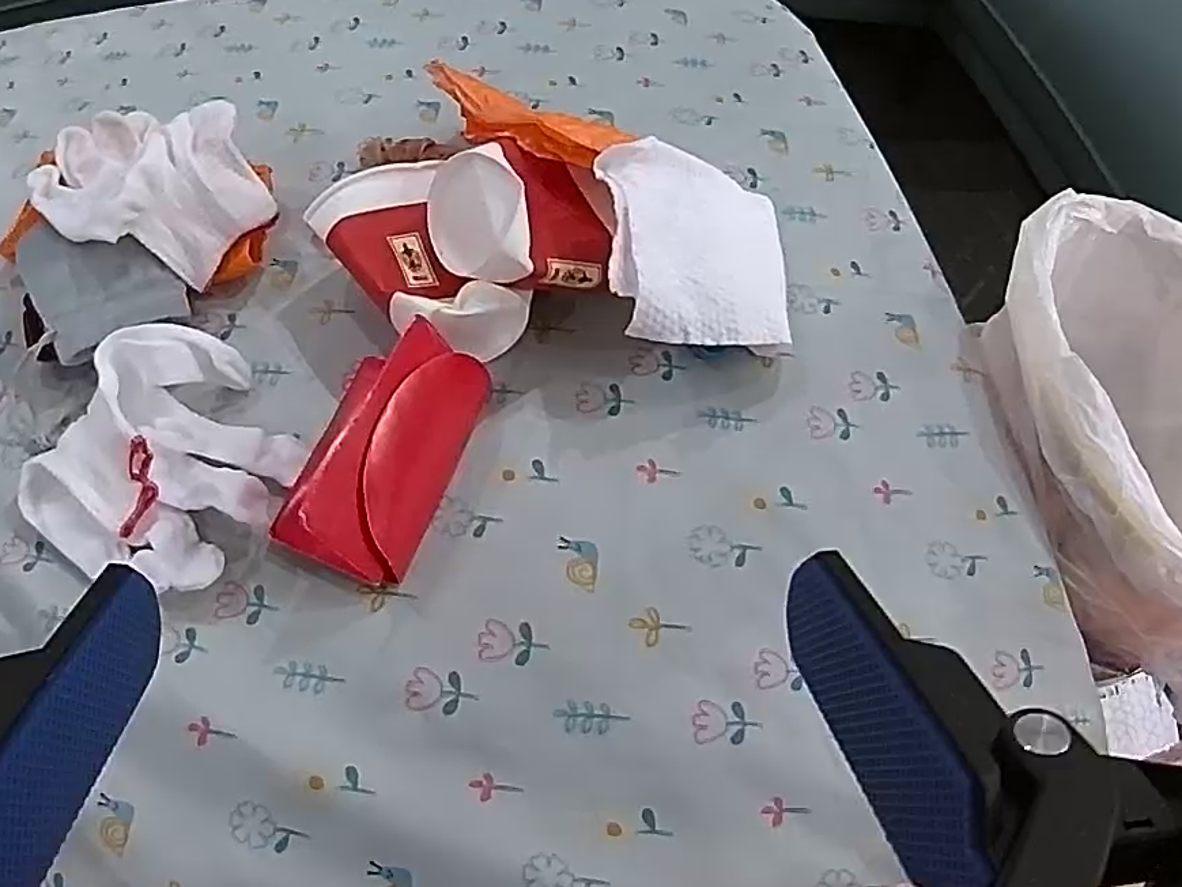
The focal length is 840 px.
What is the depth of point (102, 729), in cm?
9.3
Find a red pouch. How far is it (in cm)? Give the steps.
Location: (374, 468)
Edges: (329, 567), (445, 341)
Size in the image = sqrt((445 - 329)^2 + (567 - 341)^2) = 254 px
True size: about 9.2 cm
Depth = focal length * true size / size in the image = 840 * 9.2 / 254 = 30.4 cm
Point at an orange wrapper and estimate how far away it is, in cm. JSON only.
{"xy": [528, 117], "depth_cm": 34.9}
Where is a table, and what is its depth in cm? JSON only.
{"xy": [532, 709], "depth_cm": 25.9}
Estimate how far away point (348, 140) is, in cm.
44.9
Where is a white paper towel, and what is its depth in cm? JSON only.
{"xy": [701, 260], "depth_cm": 32.4}
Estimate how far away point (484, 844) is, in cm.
23.0
